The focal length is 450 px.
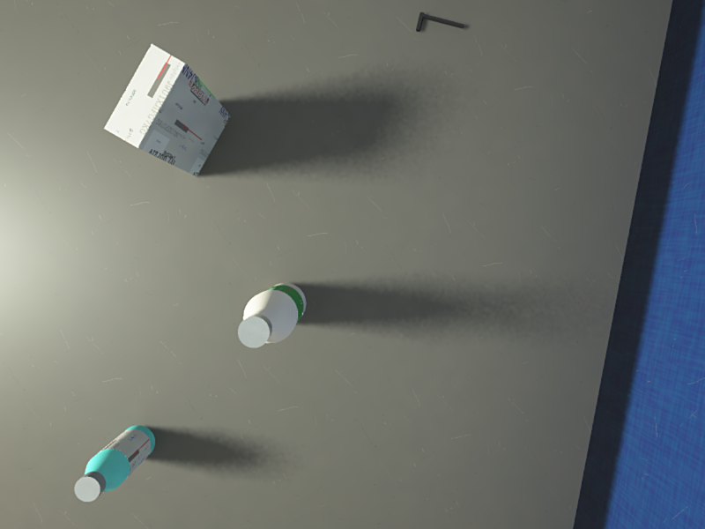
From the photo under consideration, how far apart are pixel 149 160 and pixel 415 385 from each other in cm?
50.6

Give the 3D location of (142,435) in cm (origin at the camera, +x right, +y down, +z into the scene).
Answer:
(-29.7, 24.1, 64.0)

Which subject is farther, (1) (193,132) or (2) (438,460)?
(2) (438,460)

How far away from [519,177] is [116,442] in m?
0.668

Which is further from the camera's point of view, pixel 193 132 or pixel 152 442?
pixel 152 442

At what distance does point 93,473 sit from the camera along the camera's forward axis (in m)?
0.538

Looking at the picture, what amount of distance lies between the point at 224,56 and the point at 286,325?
40.7 centimetres

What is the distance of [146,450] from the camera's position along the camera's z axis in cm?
63.5

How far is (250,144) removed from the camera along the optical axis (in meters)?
0.652

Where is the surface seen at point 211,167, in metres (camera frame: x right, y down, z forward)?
(-0.202, -0.139, 0.652)

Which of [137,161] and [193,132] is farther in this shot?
[137,161]

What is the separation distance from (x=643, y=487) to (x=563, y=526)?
0.130 m

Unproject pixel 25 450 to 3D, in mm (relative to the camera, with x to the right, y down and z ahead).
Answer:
(-476, 272, 660)

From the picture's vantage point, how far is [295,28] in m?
0.648

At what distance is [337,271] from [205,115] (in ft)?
0.891

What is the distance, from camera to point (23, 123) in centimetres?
64.5

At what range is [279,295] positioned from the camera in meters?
0.517

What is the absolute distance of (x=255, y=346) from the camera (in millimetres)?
429

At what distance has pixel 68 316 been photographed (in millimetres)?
655

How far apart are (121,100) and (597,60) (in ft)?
2.088

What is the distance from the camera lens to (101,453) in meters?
0.571
